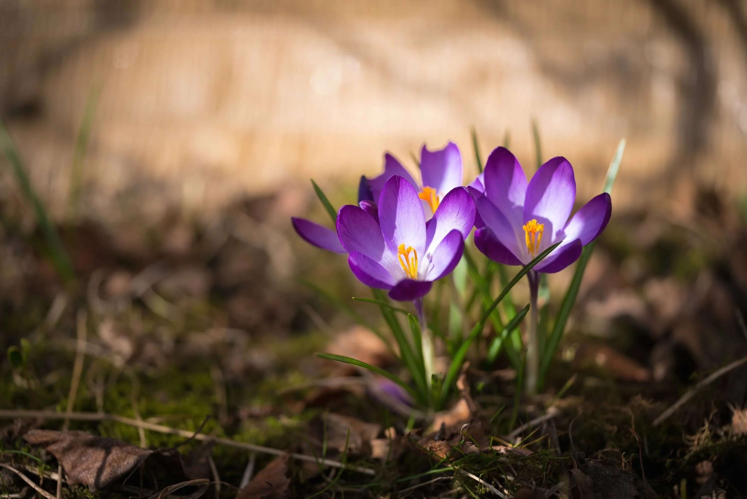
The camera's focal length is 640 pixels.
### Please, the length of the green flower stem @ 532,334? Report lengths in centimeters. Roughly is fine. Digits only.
5

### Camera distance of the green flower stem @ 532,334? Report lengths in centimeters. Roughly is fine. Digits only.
25

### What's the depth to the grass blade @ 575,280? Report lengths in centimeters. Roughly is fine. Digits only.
26

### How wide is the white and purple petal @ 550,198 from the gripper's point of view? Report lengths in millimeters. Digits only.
17

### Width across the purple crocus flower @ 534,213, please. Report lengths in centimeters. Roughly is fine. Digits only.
5

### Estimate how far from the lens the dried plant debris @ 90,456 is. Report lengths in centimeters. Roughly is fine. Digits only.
24

